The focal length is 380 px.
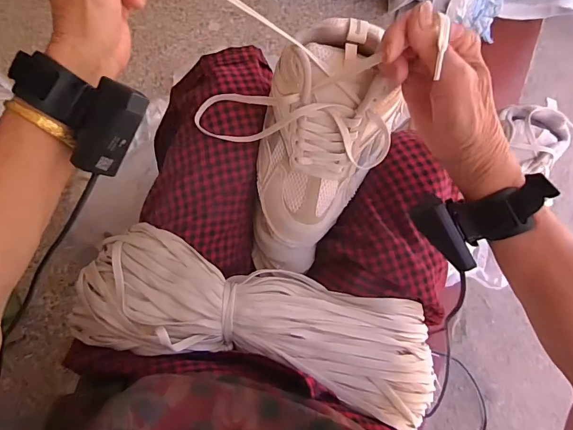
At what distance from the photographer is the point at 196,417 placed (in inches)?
10.17

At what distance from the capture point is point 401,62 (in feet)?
0.957

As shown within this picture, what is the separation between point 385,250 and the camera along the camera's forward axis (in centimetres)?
37.6

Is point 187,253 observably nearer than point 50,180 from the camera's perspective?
No

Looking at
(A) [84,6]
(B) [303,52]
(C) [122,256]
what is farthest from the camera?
(C) [122,256]

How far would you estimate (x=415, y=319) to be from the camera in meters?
0.390

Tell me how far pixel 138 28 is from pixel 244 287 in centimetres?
95.5

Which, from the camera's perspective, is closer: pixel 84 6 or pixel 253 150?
pixel 84 6

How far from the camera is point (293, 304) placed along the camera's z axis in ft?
1.187

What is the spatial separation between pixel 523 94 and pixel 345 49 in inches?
36.60

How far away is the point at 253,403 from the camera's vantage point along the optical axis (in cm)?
28.2

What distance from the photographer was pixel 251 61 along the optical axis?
16.94 inches

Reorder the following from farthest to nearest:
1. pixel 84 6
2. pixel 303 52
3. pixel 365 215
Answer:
1. pixel 365 215
2. pixel 303 52
3. pixel 84 6

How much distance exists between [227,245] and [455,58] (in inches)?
10.69

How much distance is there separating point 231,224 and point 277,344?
0.137 meters

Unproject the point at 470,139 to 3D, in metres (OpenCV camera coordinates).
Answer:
(0.136, -0.056, 0.286)

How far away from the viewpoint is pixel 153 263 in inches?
14.19

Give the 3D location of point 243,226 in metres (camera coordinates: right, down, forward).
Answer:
(-0.049, 0.014, 0.427)

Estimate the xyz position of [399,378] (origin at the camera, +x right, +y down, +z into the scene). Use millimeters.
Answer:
(104, 153, 352)

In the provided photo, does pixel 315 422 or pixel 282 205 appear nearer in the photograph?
pixel 315 422

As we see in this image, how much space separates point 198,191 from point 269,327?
15.7 cm

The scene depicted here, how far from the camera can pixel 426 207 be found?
332mm

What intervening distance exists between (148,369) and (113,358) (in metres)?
0.045
